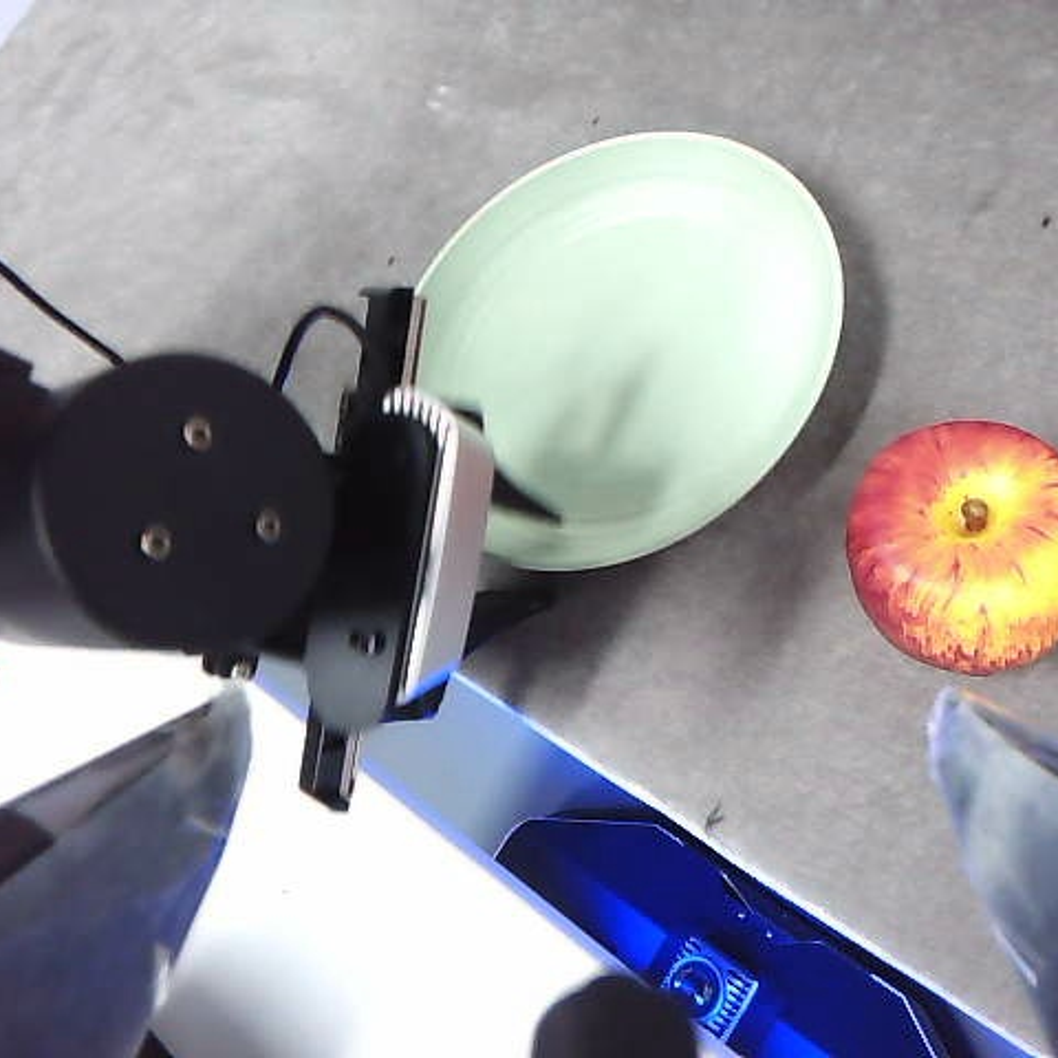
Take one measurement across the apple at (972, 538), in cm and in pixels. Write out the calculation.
True size ≈ 7.2 cm
Opposite edges: (972, 422), (972, 673)
Apparent size = 673 - 422 = 251 px
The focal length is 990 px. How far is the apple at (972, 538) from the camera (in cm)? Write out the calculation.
Distance from the camera = focal length · true size / apparent size = 990 · 7.2 / 251 = 28.4 cm
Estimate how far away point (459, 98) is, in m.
0.529
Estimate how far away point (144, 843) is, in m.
0.099
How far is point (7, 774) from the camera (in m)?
0.466
